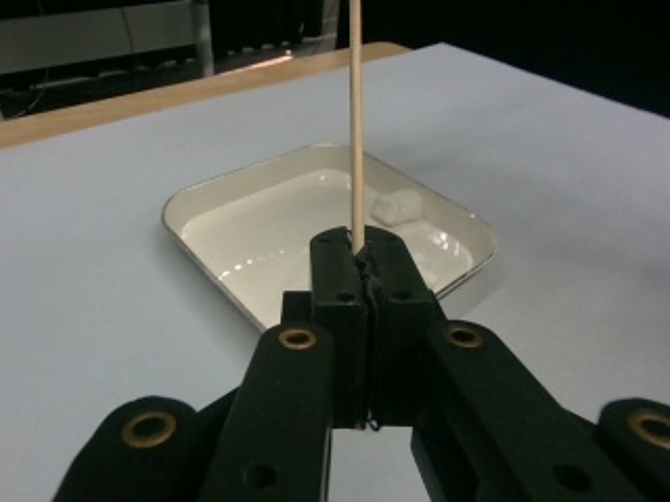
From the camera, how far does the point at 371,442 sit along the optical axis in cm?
18.2

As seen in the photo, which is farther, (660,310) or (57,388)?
(660,310)

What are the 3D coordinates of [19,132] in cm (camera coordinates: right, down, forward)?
(-27.8, -10.4, 38.3)

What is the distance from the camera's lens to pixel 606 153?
15.55 inches

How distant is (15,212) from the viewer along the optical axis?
27.1 cm

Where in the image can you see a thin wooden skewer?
(354,126)

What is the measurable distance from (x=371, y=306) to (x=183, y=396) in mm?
140

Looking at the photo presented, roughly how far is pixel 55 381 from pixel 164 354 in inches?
1.80

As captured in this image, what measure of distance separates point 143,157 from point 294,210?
130 millimetres

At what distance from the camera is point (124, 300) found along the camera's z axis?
0.23 metres

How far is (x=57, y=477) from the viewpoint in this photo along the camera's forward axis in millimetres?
159

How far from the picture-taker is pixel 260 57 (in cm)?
236.1

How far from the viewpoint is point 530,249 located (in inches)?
11.32

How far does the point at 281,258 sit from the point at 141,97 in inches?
12.25

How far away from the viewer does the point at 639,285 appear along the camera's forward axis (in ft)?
0.89

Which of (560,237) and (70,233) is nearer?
(70,233)

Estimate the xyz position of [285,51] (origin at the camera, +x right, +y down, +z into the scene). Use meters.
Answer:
(-0.270, -1.091, 2.463)

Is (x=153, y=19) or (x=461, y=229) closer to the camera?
(x=461, y=229)
